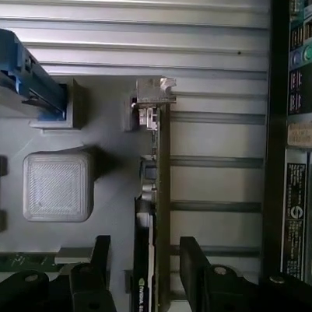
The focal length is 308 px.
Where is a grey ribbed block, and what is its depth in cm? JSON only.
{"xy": [58, 184], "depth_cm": 12.4}
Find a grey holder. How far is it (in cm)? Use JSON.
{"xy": [108, 135], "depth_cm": 26.5}
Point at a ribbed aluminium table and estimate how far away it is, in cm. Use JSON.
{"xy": [85, 2], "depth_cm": 27.5}
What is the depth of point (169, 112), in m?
0.271
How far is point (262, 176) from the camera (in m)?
0.268
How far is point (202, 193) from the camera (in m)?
0.268
